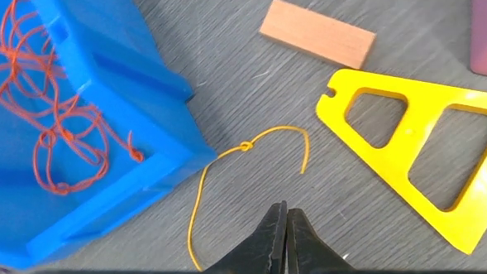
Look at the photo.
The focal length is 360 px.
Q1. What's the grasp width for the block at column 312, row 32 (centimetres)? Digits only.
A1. 2.6

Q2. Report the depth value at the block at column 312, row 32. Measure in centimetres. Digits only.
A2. 23.7

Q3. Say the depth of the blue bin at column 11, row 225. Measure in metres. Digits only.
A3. 0.238

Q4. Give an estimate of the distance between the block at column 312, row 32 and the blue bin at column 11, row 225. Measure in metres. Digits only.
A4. 0.239

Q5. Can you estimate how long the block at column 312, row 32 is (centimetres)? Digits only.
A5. 7.5

